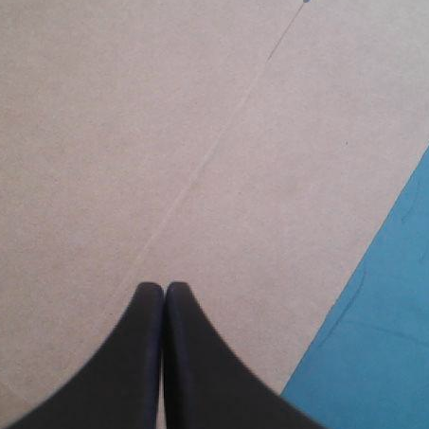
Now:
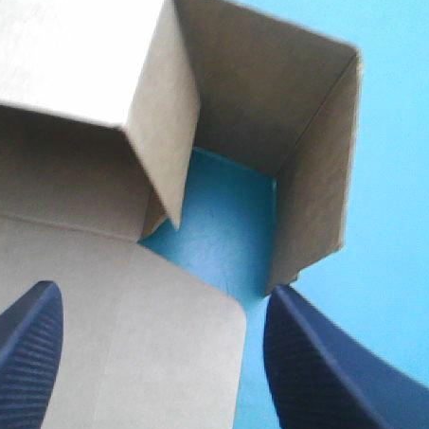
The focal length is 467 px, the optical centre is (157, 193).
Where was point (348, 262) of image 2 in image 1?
out of view
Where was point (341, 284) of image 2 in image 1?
out of view
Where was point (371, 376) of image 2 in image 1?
on the gripper
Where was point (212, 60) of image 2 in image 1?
out of view
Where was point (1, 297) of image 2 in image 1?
[101, 120]
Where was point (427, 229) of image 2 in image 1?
out of view
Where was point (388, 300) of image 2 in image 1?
out of view
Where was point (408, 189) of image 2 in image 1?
out of view
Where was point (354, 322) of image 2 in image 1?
out of view
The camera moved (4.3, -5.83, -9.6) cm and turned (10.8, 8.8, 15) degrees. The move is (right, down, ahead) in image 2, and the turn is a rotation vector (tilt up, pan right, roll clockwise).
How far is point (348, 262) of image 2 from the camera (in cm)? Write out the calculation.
In image 1: out of view, so can't triangulate
Estimated depth: about 37.6 cm
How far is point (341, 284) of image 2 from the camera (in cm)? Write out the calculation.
In image 1: out of view, so can't triangulate
Estimated depth: about 37.0 cm
